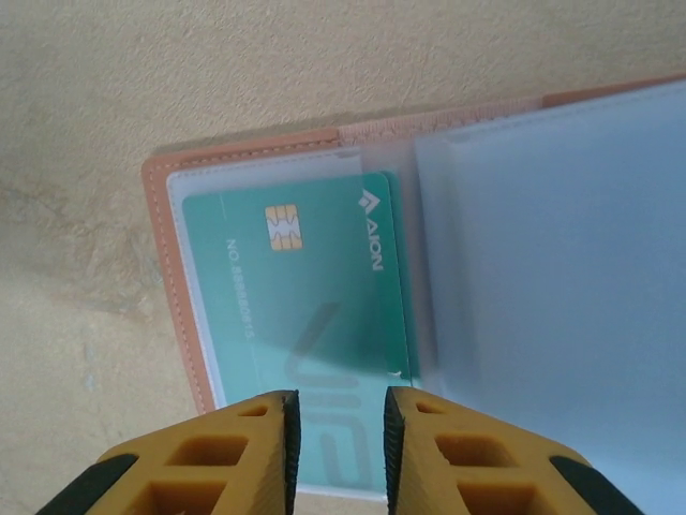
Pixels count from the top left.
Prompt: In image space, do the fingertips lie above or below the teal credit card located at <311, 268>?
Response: below

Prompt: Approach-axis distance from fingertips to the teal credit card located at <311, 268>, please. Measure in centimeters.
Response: 2 centimeters

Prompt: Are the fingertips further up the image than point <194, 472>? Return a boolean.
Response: true

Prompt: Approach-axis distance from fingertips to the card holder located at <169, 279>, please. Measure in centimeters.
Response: 4 centimeters

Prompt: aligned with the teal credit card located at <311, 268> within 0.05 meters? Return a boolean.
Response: true

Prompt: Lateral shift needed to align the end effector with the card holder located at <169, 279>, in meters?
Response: 0.05 meters to the left

